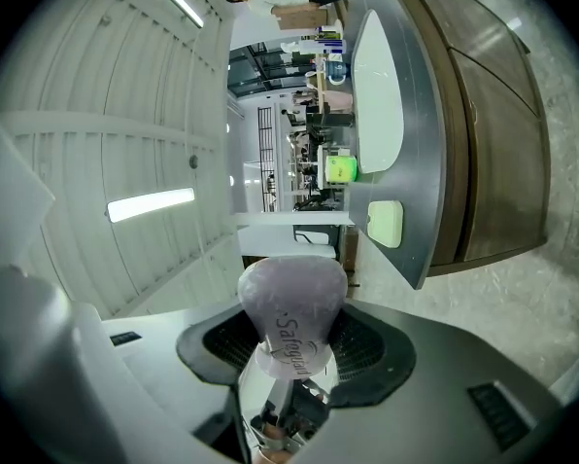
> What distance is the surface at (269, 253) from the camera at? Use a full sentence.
The camera sees the surface at (269, 253) at a depth of 11.0 feet.
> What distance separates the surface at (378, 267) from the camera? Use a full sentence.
From the viewpoint of this photo, the surface at (378, 267) is 5.8 feet away.
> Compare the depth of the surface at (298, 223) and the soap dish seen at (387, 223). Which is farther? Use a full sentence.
Between the soap dish seen at (387, 223) and the surface at (298, 223), the one that lies farther from the camera is the surface at (298, 223).
